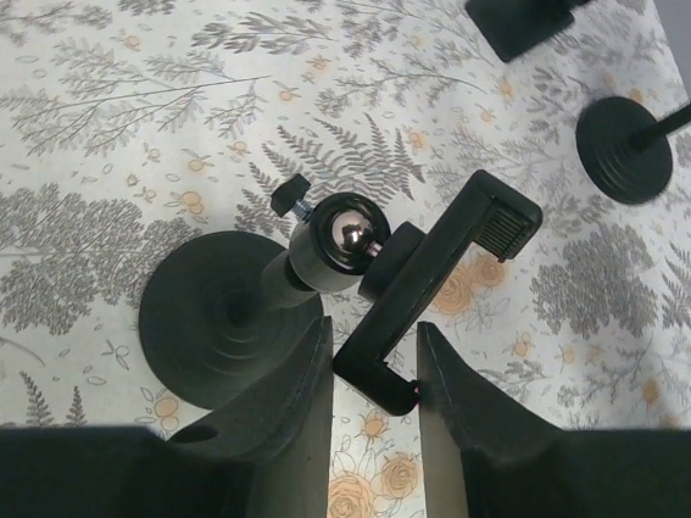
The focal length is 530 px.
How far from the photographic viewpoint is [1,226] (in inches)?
12.46

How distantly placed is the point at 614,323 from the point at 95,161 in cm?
42.4

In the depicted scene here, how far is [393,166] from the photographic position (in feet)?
1.349

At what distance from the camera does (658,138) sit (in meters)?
0.462

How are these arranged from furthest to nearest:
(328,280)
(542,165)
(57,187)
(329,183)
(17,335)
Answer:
(542,165) > (329,183) > (57,187) > (17,335) > (328,280)

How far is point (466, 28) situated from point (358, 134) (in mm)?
166

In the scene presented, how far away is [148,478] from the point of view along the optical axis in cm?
3.7

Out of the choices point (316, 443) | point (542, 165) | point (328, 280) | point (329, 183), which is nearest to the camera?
point (316, 443)

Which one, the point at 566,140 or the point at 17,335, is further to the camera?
the point at 566,140

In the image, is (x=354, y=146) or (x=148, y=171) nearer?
(x=148, y=171)

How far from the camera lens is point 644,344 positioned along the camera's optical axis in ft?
1.471

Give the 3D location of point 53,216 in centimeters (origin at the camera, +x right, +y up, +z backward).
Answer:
(-17.4, 2.5, -32.6)

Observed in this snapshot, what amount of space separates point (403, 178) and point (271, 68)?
0.424ft

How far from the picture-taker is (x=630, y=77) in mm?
535

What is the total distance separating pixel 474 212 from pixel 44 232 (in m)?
0.276

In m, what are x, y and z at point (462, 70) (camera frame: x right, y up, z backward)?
(0.105, 0.168, -0.460)

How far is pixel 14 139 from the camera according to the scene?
33.1cm

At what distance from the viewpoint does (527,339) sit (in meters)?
0.410

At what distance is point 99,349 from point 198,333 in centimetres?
5.5

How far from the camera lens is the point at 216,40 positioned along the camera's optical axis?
39.1cm

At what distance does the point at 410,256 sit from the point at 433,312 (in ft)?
0.811

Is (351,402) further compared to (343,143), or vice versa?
(343,143)

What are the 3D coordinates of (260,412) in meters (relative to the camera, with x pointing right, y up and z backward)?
(-0.013, -0.024, -0.084)
